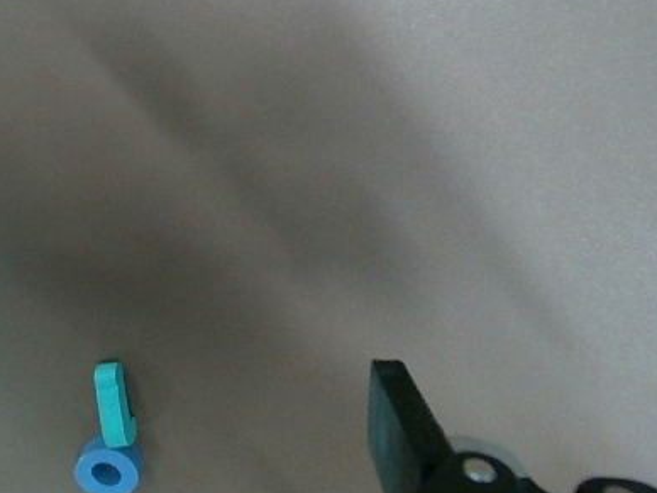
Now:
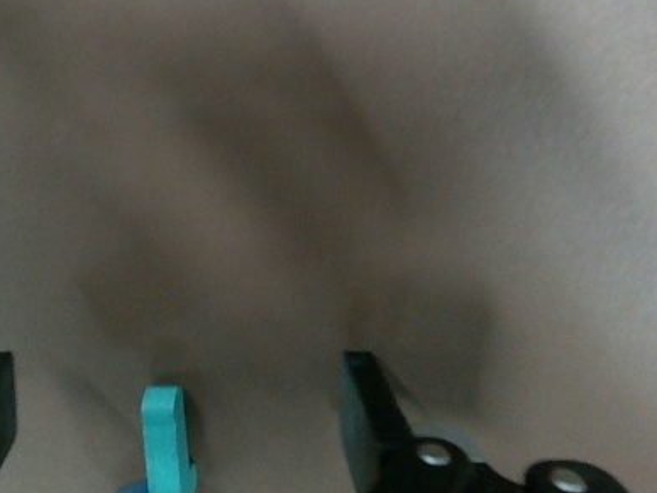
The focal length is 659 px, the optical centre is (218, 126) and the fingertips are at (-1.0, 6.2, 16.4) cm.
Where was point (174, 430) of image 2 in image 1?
[117, 392]
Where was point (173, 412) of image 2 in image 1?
[116, 380]
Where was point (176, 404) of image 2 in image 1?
[118, 374]
